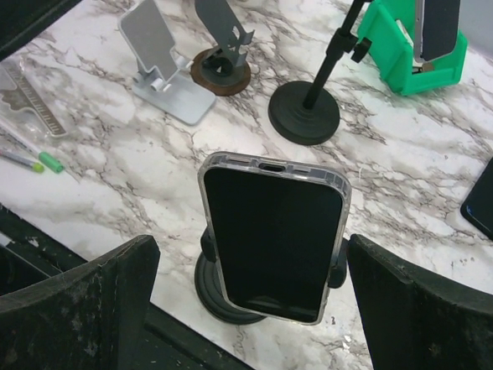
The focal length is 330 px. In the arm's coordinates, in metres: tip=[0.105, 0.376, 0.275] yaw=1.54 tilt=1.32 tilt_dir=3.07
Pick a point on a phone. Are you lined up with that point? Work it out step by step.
Phone: at (276, 213)
Going straight down, the gripper lands at: (237, 281)
Gap right in the image ≈ 0.014 m
Gap up in the image ≈ 0.020 m
Image right, in the arm's axes = (cos(yaw), sin(yaw)) = (cos(1.54), sin(1.54)) = (0.031, 1.000)
Image up, in the arm's axes = (-sin(yaw), cos(yaw)) = (-1.000, 0.031)
Move = gap right × image right + gap up × image up = 0.014 × (0.031, 1.000) + 0.020 × (-1.000, 0.031) = (-0.020, 0.015) m
New position = tip + move = (0.105, 0.376) + (-0.020, 0.015) = (0.085, 0.391) m
Length of the move = √((-0.020)² + 0.015²) = 0.025 m
Lined up (within 0.02 m)? 0.025 ≥ 0.02, so no
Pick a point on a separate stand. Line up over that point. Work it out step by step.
Separate stand: at (161, 85)
Going straight down, the gripper lands at: (237, 281)
Gap right in the image ≈ -0.099 m
Gap up in the image ≈ 0.281 m
Image right, in the arm's axes = (cos(yaw), sin(yaw)) = (cos(1.54), sin(1.54)) = (0.031, 1.000)
Image up, in the arm's axes = (-sin(yaw), cos(yaw)) = (-1.000, 0.031)
Move = gap right × image right + gap up × image up = -0.099 × (0.031, 1.000) + 0.281 × (-1.000, 0.031) = (-0.284, -0.090) m
New position = tip + move = (0.105, 0.376) + (-0.284, -0.090) = (-0.179, 0.286) m
Length of the move = √((-0.284)² + (-0.090)²) = 0.298 m
Lined up already (within 0.02 m)? 0.298 ≥ 0.02, so no
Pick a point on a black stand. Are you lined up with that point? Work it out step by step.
Black stand: at (306, 121)
Going straight down, the gripper lands at: (237, 281)
Gap right in the image ≈ 0.107 m
Gap up in the image ≈ 0.268 m
Image right, in the arm's axes = (cos(yaw), sin(yaw)) = (cos(1.54), sin(1.54)) = (0.031, 1.000)
Image up, in the arm's axes = (-sin(yaw), cos(yaw)) = (-1.000, 0.031)
Move = gap right × image right + gap up × image up = 0.107 × (0.031, 1.000) + 0.268 × (-1.000, 0.031) = (-0.265, 0.115) m
New position = tip + move = (0.105, 0.376) + (-0.265, 0.115) = (-0.160, 0.491) m
Length of the move = √((-0.265)² + 0.115²) = 0.289 m
Lined up (within 0.02 m)? 0.289 ≥ 0.02, so no
